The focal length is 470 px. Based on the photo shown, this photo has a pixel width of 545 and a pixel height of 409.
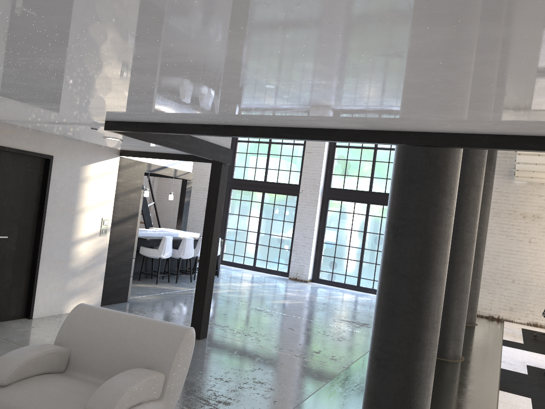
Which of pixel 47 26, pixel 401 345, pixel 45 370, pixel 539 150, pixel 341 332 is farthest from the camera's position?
pixel 341 332

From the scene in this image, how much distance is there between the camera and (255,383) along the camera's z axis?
4586 millimetres

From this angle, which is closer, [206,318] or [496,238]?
[206,318]

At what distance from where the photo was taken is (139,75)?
2440 mm

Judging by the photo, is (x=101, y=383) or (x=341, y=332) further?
(x=341, y=332)

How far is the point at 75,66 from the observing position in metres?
2.42

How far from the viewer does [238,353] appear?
5.48 m

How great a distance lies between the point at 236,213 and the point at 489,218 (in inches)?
262

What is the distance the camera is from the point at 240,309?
26.0 ft

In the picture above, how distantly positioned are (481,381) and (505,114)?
14.3 feet

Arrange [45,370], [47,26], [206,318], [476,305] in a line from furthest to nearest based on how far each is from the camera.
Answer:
[476,305]
[206,318]
[45,370]
[47,26]

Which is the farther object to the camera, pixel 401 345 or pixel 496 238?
pixel 496 238

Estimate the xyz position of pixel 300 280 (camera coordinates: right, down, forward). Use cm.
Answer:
(74, 178, 1223)

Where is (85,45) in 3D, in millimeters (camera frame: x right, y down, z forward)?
(-810, -721, 2049)

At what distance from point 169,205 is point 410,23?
1337cm

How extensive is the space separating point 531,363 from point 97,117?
6580mm

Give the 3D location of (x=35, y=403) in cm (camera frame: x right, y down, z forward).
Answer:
(-137, 111, 273)

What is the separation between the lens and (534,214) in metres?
9.95

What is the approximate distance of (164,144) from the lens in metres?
4.82

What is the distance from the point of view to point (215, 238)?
5866 millimetres

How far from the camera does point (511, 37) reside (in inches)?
56.1

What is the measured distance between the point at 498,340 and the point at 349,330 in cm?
279

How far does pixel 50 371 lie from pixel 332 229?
9583 millimetres
